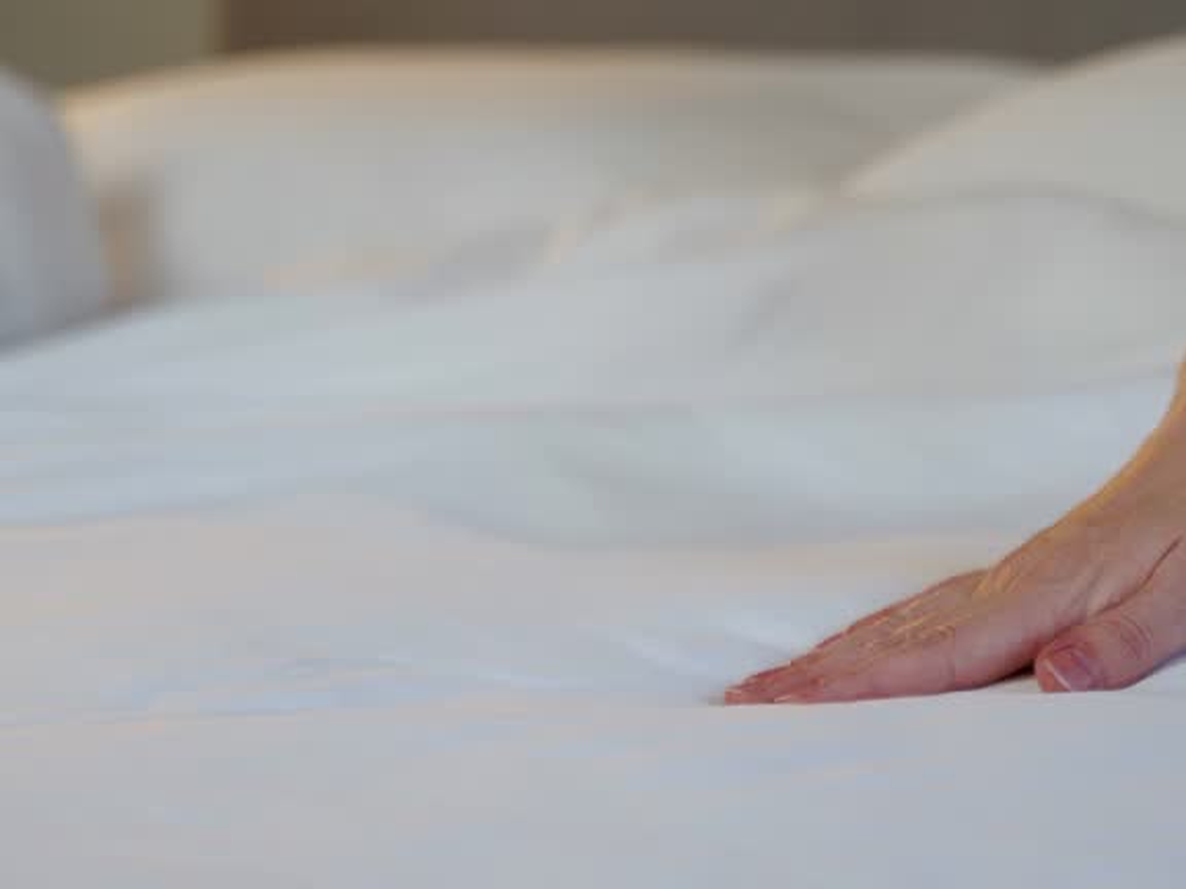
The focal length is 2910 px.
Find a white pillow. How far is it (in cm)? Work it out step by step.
Pixel: (456, 149)
Opposite edges: (101, 190), (1007, 75)
Span in pixels = sqrt((1007 - 101)^2 + (190 - 75)^2) = 913 px
True span ≈ 52.0 cm
Distance = focal length * true span / span in pixels = 2910 * 52.0 / 913 = 165.7 cm
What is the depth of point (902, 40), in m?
2.198
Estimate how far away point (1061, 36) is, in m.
2.118
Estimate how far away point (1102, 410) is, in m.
0.955
